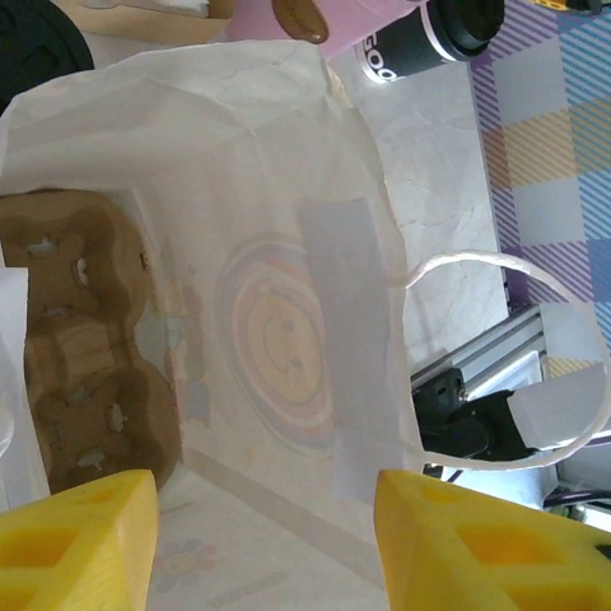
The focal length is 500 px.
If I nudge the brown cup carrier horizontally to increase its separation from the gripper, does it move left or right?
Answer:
left
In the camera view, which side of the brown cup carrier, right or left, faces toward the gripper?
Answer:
right
